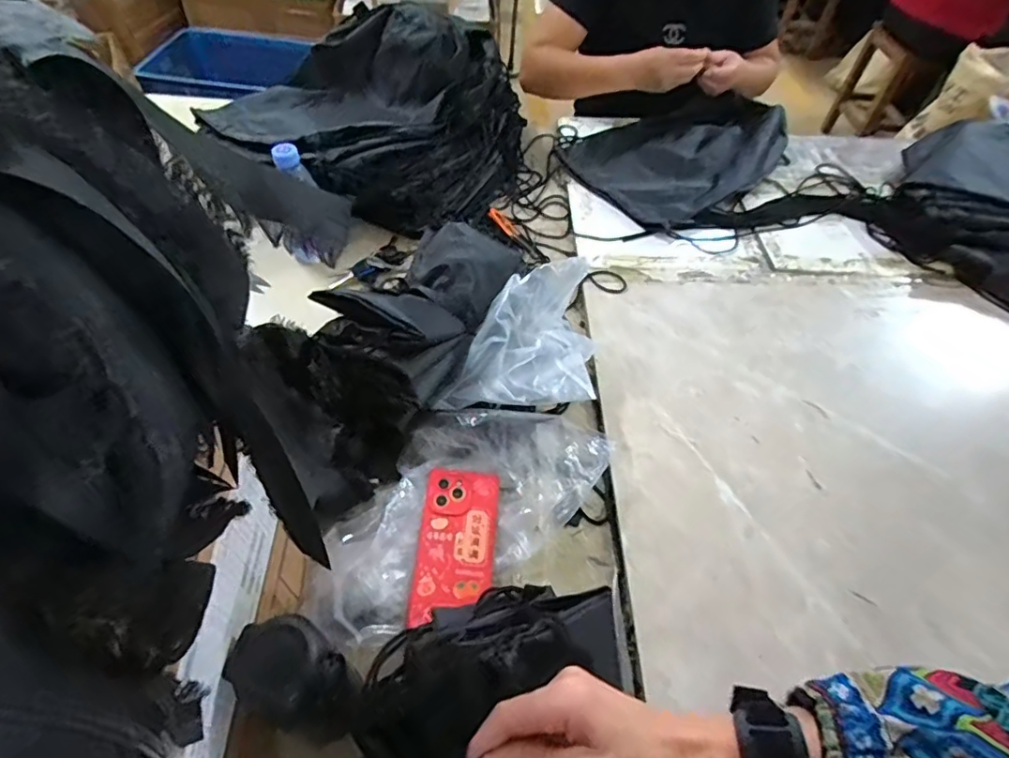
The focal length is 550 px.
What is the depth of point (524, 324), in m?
0.60
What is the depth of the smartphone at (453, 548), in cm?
56.1
